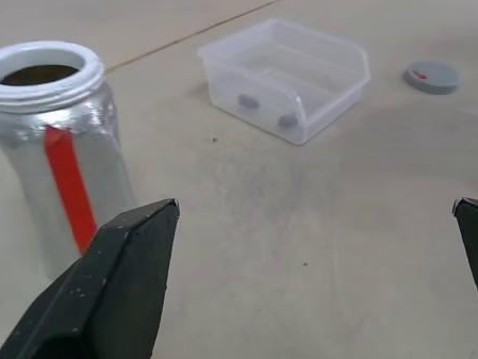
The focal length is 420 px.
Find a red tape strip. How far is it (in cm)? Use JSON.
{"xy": [60, 151], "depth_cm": 15.5}
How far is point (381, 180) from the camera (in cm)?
27.5
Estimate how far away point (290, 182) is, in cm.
27.2
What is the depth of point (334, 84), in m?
0.37
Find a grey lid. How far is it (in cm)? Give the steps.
Position in the image: (429, 77)
Edge pixels: (405, 78), (458, 78)
Size in pixels = 458 - 405 = 53 px
True size: about 5.0 cm
Depth = focal length * true size / size in pixels = 420 * 5.0 / 53 = 39.6 cm
